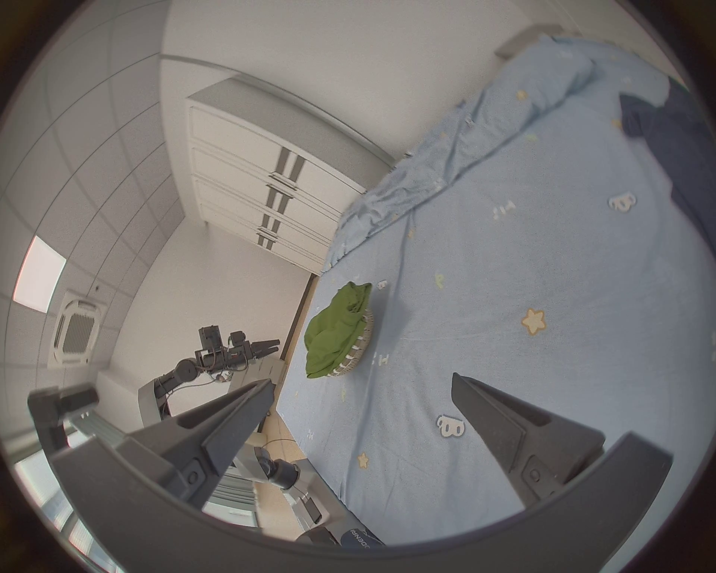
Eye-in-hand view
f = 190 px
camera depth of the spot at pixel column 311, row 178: 1.263 m.
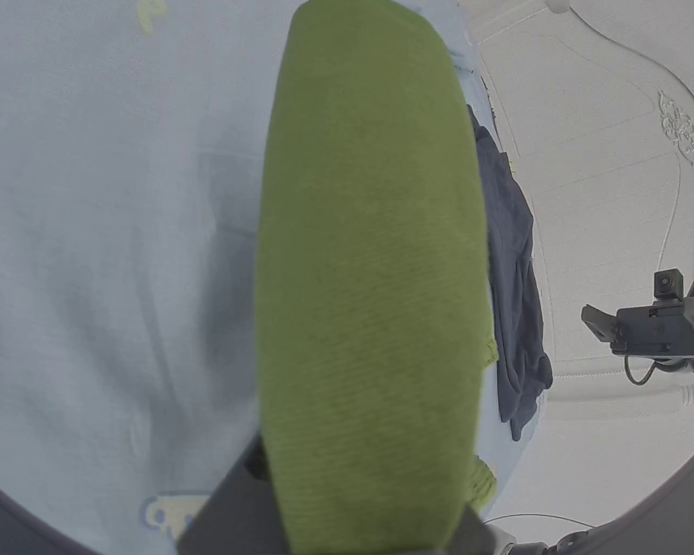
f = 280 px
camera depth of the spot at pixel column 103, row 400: 0.091 m.
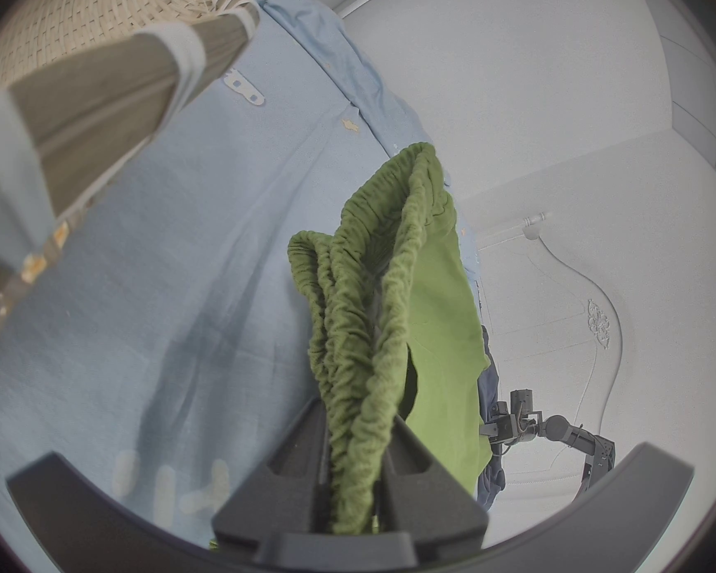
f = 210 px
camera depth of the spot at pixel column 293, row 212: 0.134 m.
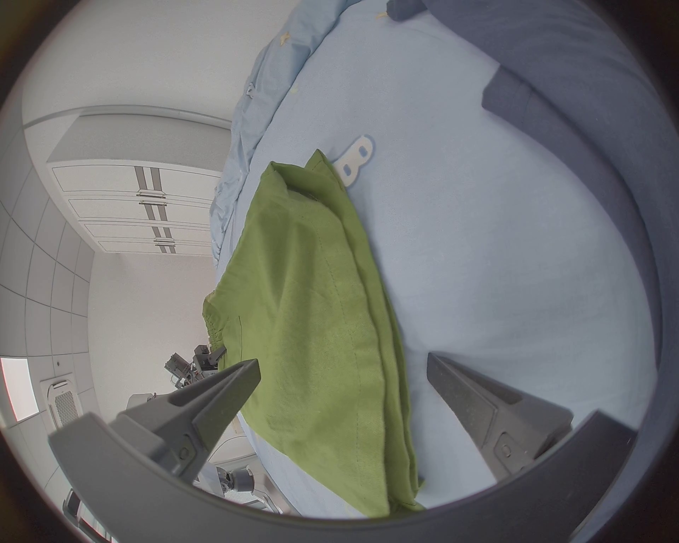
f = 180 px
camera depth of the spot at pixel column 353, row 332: 0.096 m.
